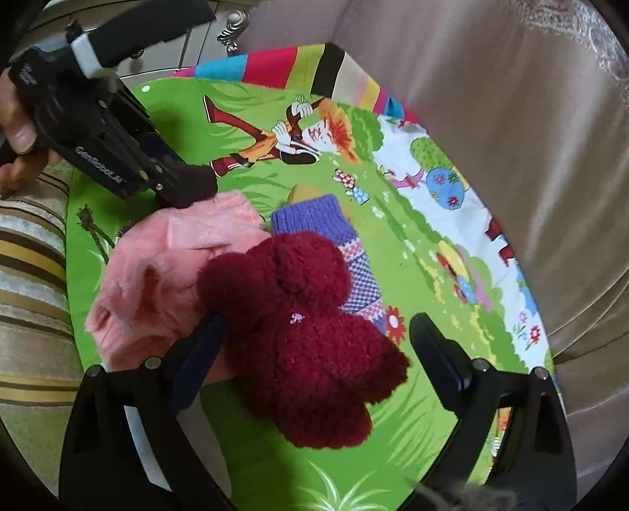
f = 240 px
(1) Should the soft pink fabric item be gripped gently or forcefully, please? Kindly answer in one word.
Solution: Gently
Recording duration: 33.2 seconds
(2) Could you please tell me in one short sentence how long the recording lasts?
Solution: The recording lasts 33.2 seconds.
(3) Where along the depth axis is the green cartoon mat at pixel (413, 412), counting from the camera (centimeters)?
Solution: About 17.5 cm.
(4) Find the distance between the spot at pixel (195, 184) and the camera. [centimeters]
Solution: About 16.9 cm.
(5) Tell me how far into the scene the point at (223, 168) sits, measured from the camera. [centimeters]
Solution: About 22.9 cm.
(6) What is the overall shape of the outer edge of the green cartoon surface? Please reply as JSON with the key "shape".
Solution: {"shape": "round"}
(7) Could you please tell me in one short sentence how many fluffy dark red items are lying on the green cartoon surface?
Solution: There is one fluffy dark red item.
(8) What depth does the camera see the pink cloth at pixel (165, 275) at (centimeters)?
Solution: About 10.6 cm.
